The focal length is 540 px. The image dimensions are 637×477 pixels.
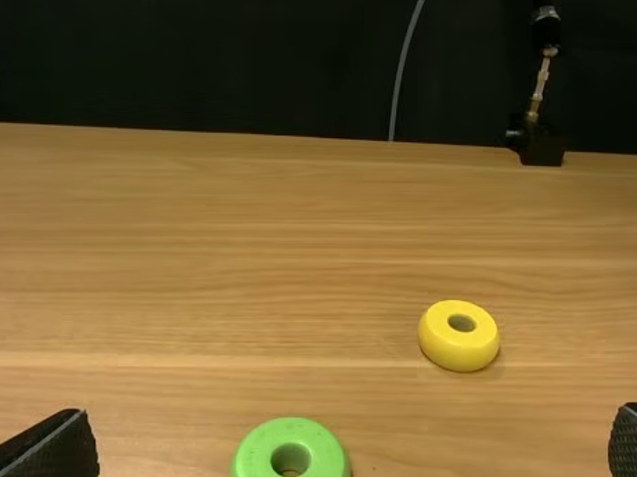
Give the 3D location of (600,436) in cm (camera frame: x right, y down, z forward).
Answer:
(14.9, 10.5, 27.7)

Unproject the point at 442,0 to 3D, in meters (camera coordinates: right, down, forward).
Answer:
(0.143, -0.275, 0.619)

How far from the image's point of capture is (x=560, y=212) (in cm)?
49.4

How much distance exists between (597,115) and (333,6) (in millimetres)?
386

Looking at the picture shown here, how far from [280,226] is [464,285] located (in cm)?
15.4

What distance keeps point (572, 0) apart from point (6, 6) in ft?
2.159

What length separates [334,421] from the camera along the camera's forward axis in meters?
0.279

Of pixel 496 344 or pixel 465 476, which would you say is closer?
pixel 465 476

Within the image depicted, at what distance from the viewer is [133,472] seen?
9.79 inches

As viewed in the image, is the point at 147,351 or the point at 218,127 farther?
the point at 218,127

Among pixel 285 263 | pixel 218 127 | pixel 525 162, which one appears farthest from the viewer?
pixel 218 127

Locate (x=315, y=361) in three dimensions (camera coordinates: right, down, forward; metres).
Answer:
(-0.002, 0.072, 0.315)

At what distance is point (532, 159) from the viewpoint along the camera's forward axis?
1.913 ft

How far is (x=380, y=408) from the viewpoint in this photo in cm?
28.7

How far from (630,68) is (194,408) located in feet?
2.264

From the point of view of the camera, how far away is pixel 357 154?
0.583 metres

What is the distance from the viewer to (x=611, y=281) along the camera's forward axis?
0.401 metres

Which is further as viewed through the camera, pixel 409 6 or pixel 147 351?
pixel 409 6

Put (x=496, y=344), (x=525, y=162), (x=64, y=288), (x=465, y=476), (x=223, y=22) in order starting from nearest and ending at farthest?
(x=465, y=476), (x=496, y=344), (x=64, y=288), (x=525, y=162), (x=223, y=22)

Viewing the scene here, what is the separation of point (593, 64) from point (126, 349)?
65.8 cm

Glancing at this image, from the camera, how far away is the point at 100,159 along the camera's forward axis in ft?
1.746

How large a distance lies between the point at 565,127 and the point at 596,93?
0.187ft

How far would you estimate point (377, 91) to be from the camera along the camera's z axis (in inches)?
26.25
